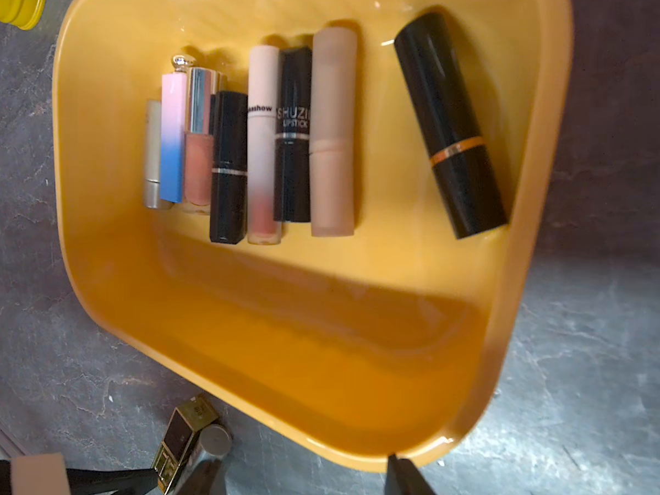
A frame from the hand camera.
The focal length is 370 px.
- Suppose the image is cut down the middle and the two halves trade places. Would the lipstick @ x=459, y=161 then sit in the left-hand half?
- yes
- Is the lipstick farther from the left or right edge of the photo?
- left
